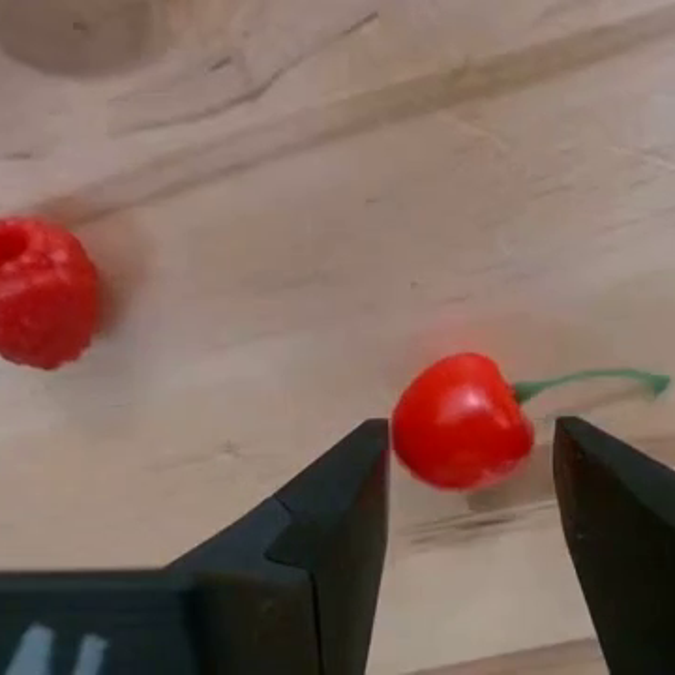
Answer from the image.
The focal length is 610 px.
The side of the image the red cherry at [464, 420] must move toward to reach the raspberry at [17, 291] is the left.
The answer for where the red cherry at [464, 420] is vertically in the image relative to the raspberry at [17, 291] is down.
